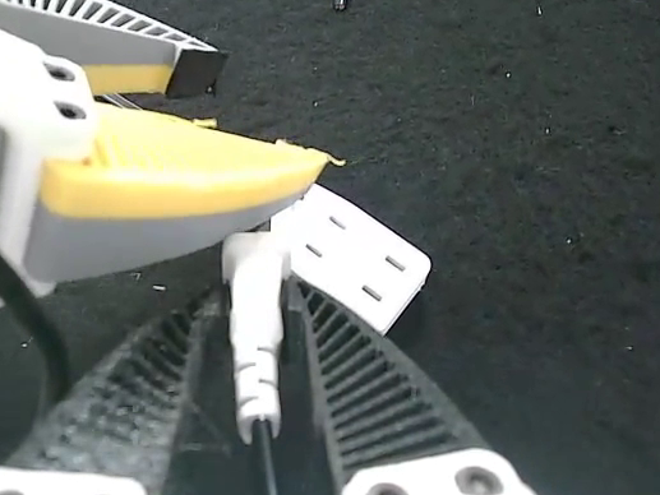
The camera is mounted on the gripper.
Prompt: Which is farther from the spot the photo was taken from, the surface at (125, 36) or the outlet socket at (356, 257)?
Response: Looks like the outlet socket at (356, 257).

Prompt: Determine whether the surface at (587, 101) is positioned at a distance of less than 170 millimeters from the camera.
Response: no

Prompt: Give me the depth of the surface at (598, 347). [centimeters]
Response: 18.1 centimeters, roughly.

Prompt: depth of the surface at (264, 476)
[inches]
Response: 3.9 inches, roughly.

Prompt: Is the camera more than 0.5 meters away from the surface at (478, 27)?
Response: no

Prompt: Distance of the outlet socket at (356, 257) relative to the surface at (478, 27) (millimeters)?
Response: I'd say 125 millimeters.

